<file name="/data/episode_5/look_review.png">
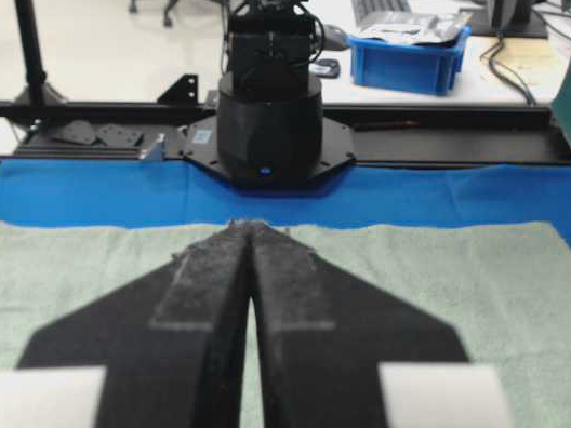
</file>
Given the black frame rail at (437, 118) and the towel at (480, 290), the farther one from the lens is the black frame rail.
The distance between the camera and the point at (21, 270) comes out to 20.9 inches.
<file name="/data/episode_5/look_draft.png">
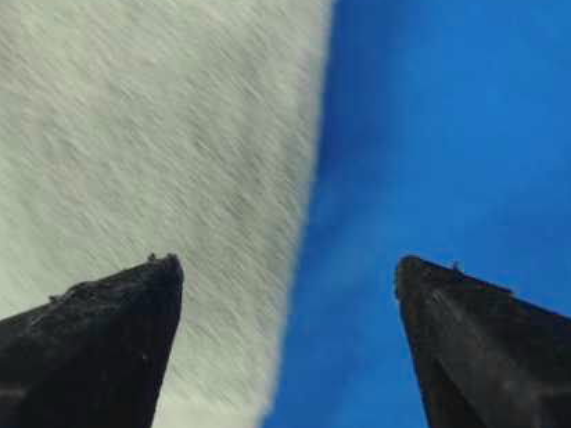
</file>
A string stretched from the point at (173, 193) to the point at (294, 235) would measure 1.4 inches.
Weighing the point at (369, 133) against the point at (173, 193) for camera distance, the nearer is the point at (173, 193).
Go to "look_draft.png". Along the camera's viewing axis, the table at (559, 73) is 11.2 inches out.
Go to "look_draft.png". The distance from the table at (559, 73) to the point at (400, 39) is 2.0 inches.
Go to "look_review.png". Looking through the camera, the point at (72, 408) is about 3.0 inches away.
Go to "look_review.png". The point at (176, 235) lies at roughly 22.5 inches from the camera.
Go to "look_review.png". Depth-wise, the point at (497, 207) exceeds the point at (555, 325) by 5.4 inches.
